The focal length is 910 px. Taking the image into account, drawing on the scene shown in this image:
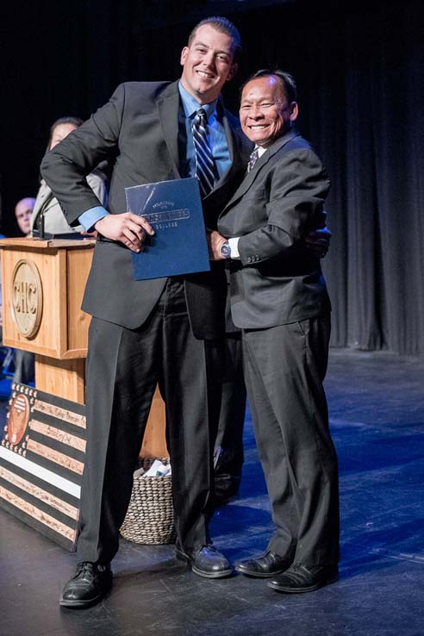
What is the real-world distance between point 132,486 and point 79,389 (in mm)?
761

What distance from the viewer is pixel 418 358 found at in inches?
285

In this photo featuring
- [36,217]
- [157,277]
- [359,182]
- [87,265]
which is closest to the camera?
[157,277]

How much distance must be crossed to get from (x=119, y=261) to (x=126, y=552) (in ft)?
3.40

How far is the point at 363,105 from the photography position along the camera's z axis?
7496 mm

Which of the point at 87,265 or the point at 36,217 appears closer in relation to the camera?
the point at 87,265

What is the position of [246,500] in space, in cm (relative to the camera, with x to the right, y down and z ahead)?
(14, 73, 366)

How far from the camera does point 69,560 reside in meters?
3.01

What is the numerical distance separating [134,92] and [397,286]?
504cm

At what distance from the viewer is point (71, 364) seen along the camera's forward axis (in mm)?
3426

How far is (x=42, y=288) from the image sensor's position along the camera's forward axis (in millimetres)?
3371

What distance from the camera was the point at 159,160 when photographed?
8.75 ft

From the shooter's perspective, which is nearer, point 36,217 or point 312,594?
point 312,594

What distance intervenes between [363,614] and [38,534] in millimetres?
1325

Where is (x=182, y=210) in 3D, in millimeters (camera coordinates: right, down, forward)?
(-83, -299, 2543)

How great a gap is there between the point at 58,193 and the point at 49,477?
115 cm

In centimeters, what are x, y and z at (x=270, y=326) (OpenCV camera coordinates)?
(17, 2, 265)

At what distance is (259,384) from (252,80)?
2.95ft

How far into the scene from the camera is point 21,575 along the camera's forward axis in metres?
2.87

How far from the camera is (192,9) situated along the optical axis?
7.59 meters

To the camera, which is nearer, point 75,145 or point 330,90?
point 75,145

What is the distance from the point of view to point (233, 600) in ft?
8.57

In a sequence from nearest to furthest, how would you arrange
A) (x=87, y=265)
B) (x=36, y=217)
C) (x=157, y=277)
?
(x=157, y=277), (x=87, y=265), (x=36, y=217)
